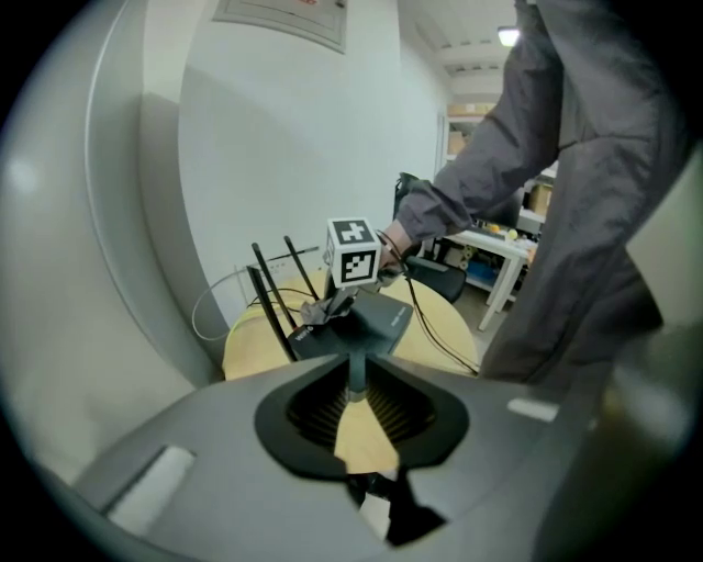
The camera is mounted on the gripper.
camera depth of point (x=326, y=333) (cm):
31.1
farther from camera (point (x=458, y=273) vs point (x=210, y=357)):
point (x=458, y=273)
point (x=403, y=131)/point (x=442, y=368) farther from lens:
point (x=403, y=131)
point (x=243, y=294) depth from viewpoint (cm):
50.0
